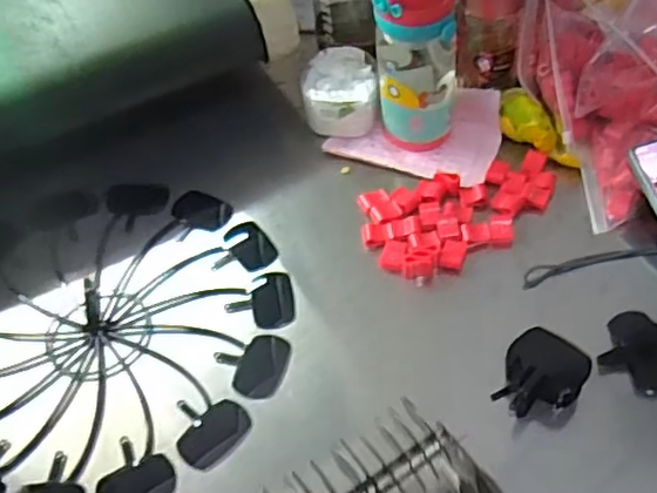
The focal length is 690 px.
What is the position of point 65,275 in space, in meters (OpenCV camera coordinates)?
(-0.238, 0.028, 0.680)

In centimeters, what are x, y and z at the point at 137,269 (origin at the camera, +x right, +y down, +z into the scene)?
(-17.3, 2.3, 67.8)

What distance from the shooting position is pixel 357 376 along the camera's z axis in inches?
22.75

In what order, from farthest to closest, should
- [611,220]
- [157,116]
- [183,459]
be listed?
[157,116]
[611,220]
[183,459]

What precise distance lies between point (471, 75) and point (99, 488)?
1.699ft

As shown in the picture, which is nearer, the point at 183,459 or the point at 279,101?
the point at 183,459

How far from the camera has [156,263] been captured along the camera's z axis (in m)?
0.68

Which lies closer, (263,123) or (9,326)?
(9,326)

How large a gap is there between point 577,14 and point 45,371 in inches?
23.18

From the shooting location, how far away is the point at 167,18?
2.311 ft

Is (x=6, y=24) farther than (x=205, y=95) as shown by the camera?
No

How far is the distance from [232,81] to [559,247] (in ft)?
1.29

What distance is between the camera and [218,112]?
0.79 meters

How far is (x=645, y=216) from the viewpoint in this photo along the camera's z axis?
2.009 feet

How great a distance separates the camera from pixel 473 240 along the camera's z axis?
2.080 ft

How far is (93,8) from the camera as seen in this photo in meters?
0.69

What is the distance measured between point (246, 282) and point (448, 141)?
261mm

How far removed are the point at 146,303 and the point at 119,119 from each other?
0.21 meters

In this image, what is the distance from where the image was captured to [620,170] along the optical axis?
623 millimetres

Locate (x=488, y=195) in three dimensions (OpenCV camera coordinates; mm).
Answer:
(158, -50, 660)

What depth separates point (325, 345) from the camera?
594 mm

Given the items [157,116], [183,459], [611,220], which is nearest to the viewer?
[183,459]

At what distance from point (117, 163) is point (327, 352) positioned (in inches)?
13.22
